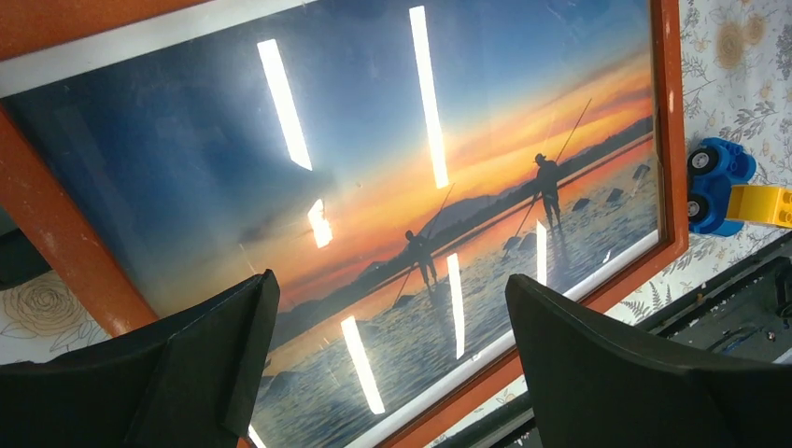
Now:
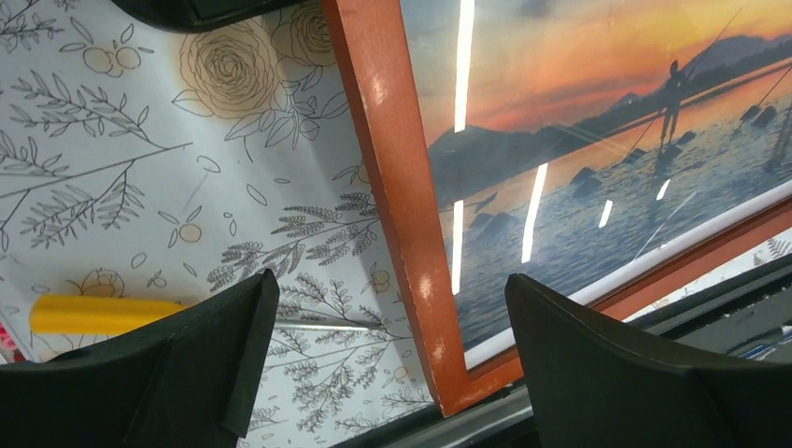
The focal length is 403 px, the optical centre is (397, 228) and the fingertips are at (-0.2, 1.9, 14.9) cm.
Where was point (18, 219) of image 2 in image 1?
out of view
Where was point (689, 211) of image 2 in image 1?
[490, 324]
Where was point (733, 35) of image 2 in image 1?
[457, 200]
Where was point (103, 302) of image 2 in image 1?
out of view
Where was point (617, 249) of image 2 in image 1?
[423, 370]
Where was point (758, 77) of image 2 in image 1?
[503, 219]
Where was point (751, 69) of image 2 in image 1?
[491, 216]
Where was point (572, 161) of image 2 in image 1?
[339, 320]
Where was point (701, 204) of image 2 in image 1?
[501, 316]
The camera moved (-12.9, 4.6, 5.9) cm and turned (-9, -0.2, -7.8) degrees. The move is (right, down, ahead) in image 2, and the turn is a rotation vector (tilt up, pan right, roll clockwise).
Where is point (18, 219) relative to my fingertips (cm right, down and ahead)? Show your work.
Match in image 1: out of view, so can't triangulate
Depth ≈ 16.3 cm
Right of the camera ≈ -15.6 cm
Down from the camera ≈ -0.4 cm
From the fingertips = (right, down, depth) − fingertips = (-15.6, -0.4, 16.3) − (-0.2, 1.9, 14.9) = (-15.4, -2.3, 1.4) cm
If I closed now, would that point be between the fingertips? no
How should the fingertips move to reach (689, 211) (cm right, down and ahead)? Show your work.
Match in image 1: (490, 324)
Lens distortion: small
Without the rotation = (490, 324) rotated by (9, 0.2, 7.8) degrees = (480, 271)
Parallax in x = 480 − 689 = -209 px
Pixels from centre = 480 − 397 = 83 px
Depth = (focal length × move right − pixels from centre × move ahead) ÷ parallax = (403 × (-12.9) − 83 × 5.9) ÷ (-209) = (-5198.7 − 489.7) ÷ (-209) = -5688.4 ÷ (-209) = 27.2 cm
Right of the camera ≈ 20.0 cm
Down from the camera ≈ -1.2 cm
From the fingertips = (right, down, depth) − fingertips = (20.0, -1.2, 27.2) − (-0.2, 1.9, 14.9) = (20.2, -3.1, 12.3) cm
If I closed now, would that point be between the fingertips? no
